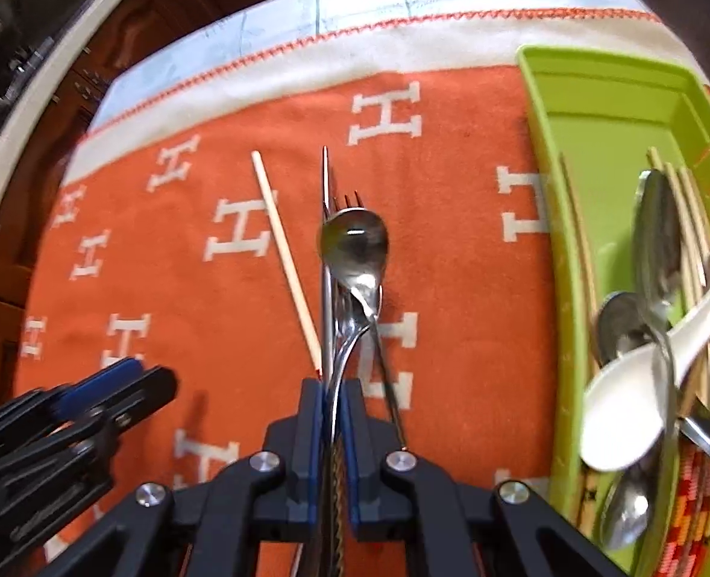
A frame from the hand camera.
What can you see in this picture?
Black gripper fingers are over a small group of metal cutlery and a chopstick-like stick on an orange cloth, with a container of more utensils at the right.

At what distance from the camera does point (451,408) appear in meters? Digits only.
0.153

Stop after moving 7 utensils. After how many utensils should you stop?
7 utensils.

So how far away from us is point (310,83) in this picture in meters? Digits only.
0.241

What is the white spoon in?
The green tray.

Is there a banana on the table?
No, there isn't.

